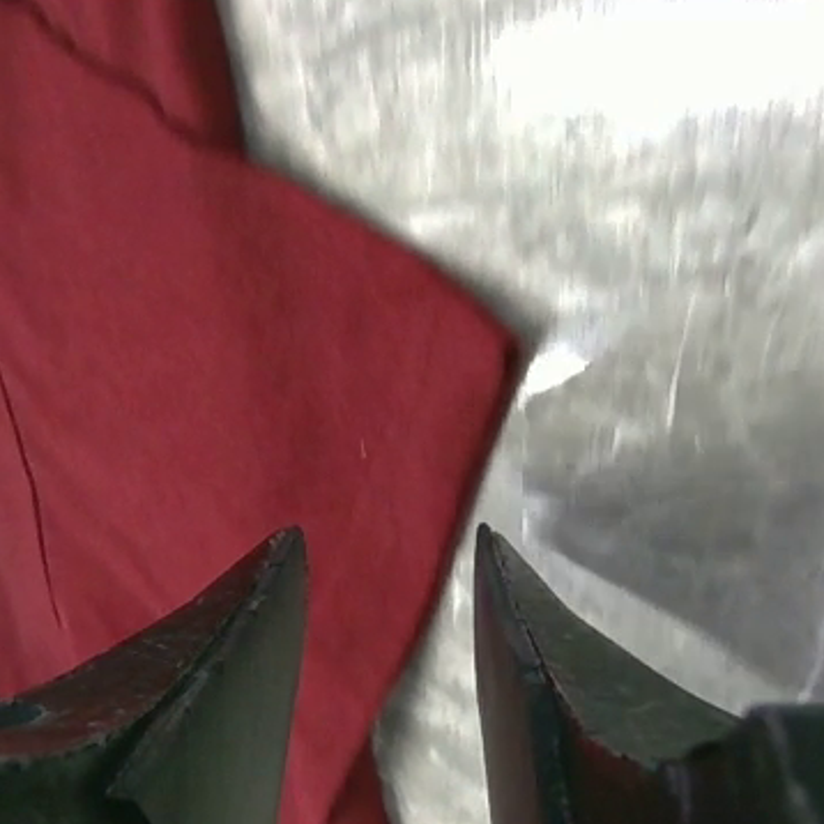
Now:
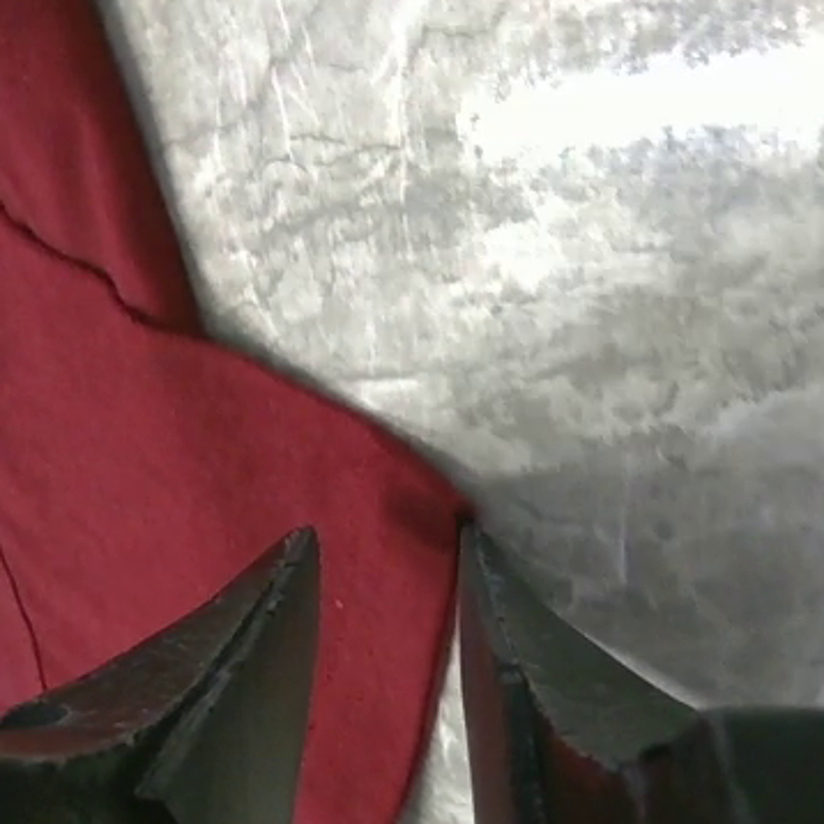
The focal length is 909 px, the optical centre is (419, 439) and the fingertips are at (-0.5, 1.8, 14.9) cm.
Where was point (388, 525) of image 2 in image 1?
[427, 367]
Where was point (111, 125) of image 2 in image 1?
out of view
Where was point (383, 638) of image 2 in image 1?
[406, 488]
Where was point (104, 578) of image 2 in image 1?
[116, 425]
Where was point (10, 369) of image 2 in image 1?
[36, 199]
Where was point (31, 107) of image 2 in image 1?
out of view
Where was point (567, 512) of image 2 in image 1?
[619, 348]
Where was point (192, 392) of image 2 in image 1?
[231, 222]
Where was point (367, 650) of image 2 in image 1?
[388, 500]
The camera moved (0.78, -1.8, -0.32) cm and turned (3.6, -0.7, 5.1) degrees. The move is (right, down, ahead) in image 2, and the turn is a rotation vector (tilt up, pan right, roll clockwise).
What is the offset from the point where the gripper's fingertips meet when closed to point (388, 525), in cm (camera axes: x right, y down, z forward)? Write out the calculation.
Same point in image 1: (427, 367)
Lens distortion: small
With the camera's turn undone = (427, 367) rotated by (-3.6, 0.7, -5.1) degrees = (434, 423)
Parallax in y = 423 - 525 = -102 px
Pixels from centre = 423 - 439 = -16 px
Depth = (focal length * move down - pixels from centre * move ahead) / parallax = (909 * (-1.8) - (-16) * (-0.32)) / (-102) = (-1636.2 - 5.12) / (-102) = -1641.32 / (-102) = 16.1 cm
Right of the camera = (x - centre x) * depth / focal length = (388 - 419) * 16.1 / 909 = -0.5 cm
Down from the camera = (y - centre y) * depth / focal length = (525 - 439) * 16.1 / 909 = 1.5 cm
From the fingertips = (right, down, depth) - fingertips = (-0.5, 1.5, 16.1) - (-0.5, 1.8, 14.9) = (0.0, -0.3, 1.2) cm
Between the fingers? maybe
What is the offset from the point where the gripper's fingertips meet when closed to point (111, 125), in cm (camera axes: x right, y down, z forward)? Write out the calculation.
Same point in image 1: out of view, so can't triangulate
Estimated depth ~ 16.3 cm
Right of the camera = (x - centre x) * depth / focal length = (111 - 419) * 16.3 / 909 = -5.5 cm
Down from the camera = (y - centre y) * depth / focal length = (125 - 439) * 16.3 / 909 = -5.6 cm
From the fingertips = (right, down, depth) - fingertips = (-5.5, -5.6, 16.3) - (-0.5, 1.8, 14.9) = (-5.0, -7.4, 1.4) cm
Between the fingers? no
